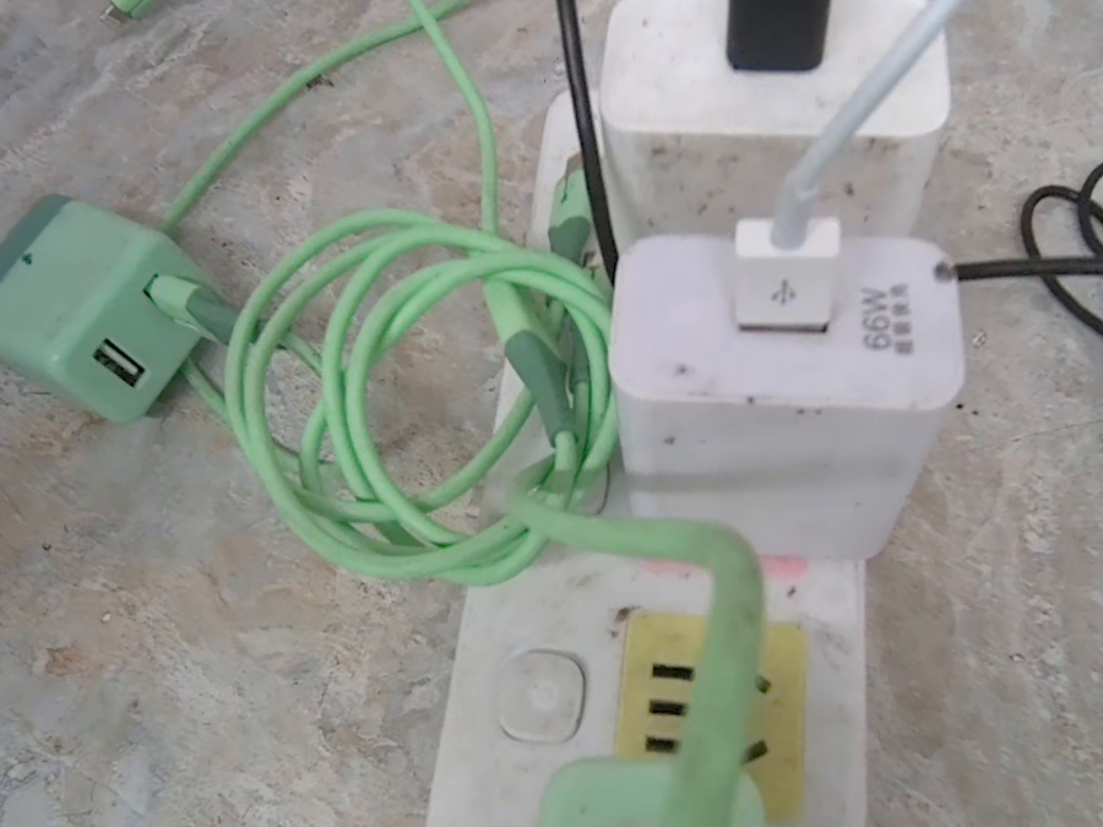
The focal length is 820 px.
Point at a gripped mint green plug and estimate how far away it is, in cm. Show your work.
Position in the image: (54, 306)
Endpoints: (2, 244), (182, 364)
Size in pixels = sqrt((182 - 2)^2 + (364 - 244)^2) = 216 px
Real size ≈ 5.1 cm
Depth = focal length * real size / size in pixels = 820 * 5.1 / 216 = 19.4 cm
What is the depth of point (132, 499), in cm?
21.0
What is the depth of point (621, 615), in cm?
19.0
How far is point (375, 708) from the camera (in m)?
0.187
